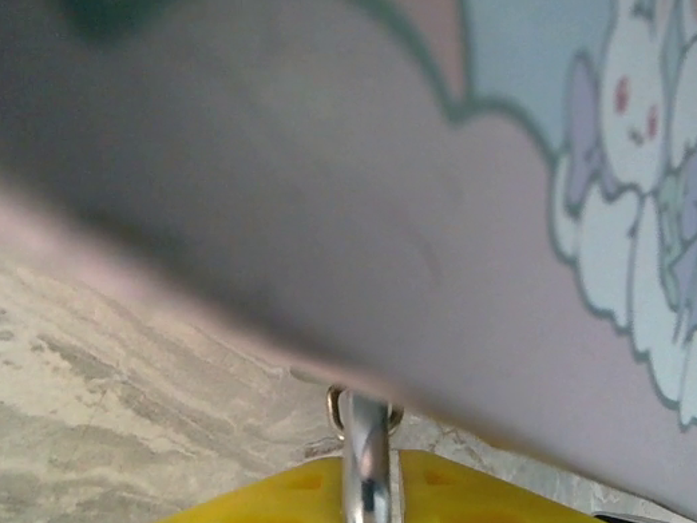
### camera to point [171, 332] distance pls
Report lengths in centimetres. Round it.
Its depth is about 10 centimetres.

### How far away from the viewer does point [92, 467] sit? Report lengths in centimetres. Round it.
About 9 centimetres from the camera.

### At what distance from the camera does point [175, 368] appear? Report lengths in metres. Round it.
Approximately 0.10 metres.

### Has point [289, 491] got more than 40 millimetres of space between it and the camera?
yes

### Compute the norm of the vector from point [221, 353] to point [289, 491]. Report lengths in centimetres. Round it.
Straight line: 4 centimetres.

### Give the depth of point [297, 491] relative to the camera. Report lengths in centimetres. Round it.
It's roughly 7 centimetres from the lens.

